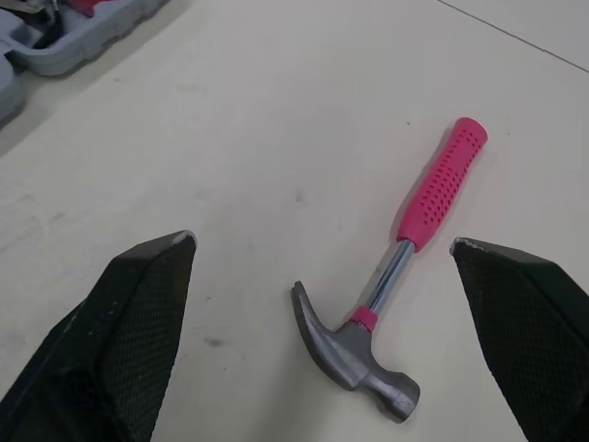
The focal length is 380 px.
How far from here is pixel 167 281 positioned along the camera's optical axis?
80 millimetres

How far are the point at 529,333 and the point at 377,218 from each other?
14.2cm

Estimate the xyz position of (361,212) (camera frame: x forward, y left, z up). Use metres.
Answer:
(0.210, -0.037, 0.004)

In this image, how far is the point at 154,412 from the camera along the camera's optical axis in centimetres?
7.3

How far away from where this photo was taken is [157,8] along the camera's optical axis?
0.250 m

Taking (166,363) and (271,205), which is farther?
(271,205)

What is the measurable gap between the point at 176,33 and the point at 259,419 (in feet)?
0.749

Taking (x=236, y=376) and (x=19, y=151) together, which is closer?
(x=236, y=376)

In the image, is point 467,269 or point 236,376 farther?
point 236,376

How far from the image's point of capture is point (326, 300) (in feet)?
0.611

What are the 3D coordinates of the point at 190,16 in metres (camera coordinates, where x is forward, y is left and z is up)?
(0.250, 0.069, 0.135)

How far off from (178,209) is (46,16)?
0.139m

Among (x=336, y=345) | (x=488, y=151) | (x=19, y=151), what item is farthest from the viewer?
(x=488, y=151)

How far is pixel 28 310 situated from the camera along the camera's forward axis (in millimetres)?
167

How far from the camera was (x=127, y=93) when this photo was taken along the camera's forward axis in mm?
220

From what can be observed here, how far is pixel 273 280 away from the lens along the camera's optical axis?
187 millimetres

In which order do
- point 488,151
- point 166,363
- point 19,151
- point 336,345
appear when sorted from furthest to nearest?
point 488,151, point 19,151, point 336,345, point 166,363

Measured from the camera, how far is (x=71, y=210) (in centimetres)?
18.8

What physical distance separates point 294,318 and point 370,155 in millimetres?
107

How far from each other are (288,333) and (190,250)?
3.69 inches

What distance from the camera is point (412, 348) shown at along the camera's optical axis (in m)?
0.180

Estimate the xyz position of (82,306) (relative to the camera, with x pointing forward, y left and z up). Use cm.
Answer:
(6.3, 3.5, -1.4)

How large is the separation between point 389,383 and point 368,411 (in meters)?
0.020
